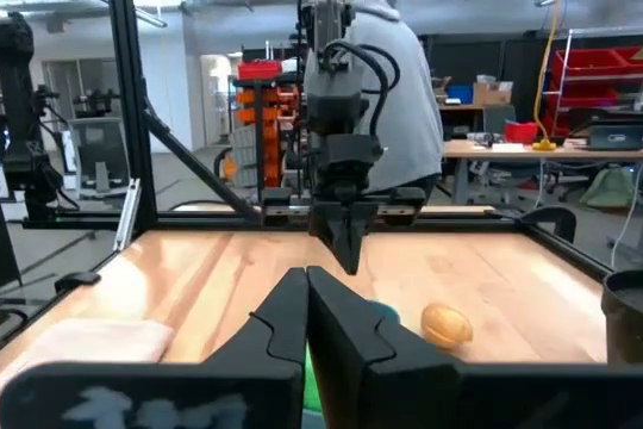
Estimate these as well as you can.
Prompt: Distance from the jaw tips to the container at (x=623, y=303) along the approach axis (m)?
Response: About 0.145 m, forward only.

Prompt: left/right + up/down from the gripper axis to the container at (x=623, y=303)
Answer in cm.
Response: It's 25.1 cm right and 10.3 cm down.

